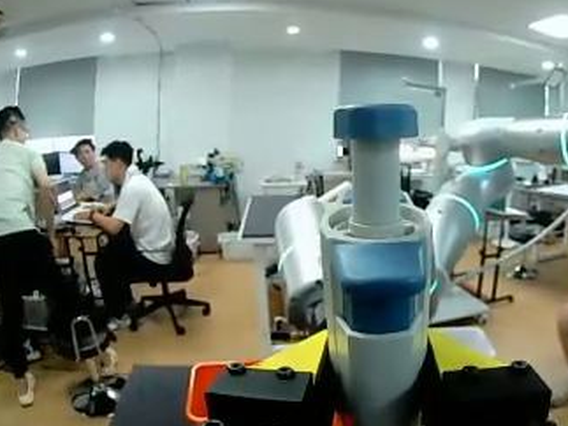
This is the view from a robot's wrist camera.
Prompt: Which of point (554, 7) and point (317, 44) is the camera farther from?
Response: Point (317, 44).

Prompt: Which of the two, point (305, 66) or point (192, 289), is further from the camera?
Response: Point (305, 66).

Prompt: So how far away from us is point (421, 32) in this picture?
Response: 3.94 m.

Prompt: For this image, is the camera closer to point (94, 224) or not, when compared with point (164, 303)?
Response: Yep.

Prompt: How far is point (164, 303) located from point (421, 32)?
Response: 4.02 m.

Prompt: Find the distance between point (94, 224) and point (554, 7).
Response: 4.37 m.

